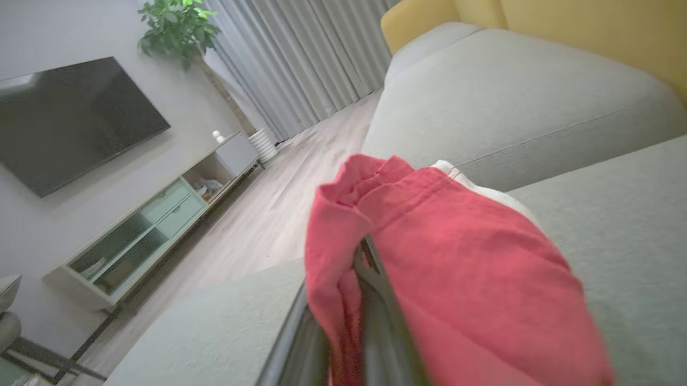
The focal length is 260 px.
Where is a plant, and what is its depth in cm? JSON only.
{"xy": [177, 38], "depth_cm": 260.1}
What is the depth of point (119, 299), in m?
1.543
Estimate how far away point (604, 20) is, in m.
0.468
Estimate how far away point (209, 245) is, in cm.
191.7
